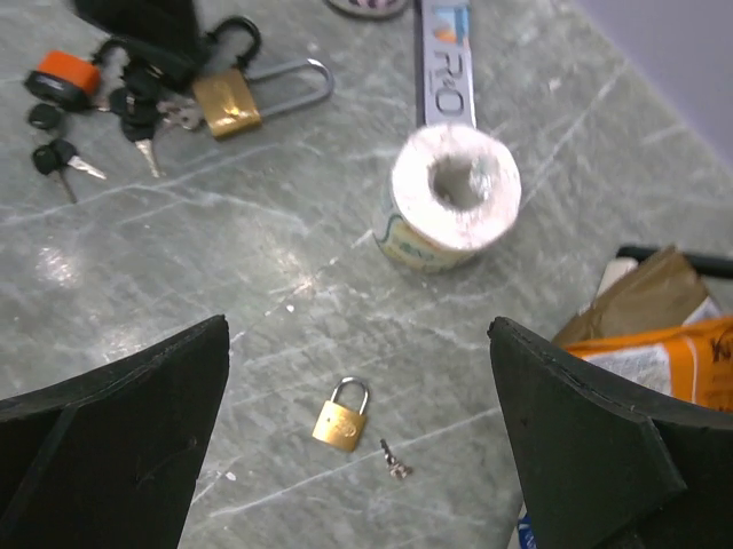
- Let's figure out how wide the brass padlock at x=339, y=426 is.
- 37 mm
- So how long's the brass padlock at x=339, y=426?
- 57 mm
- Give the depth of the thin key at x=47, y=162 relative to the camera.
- 377 mm
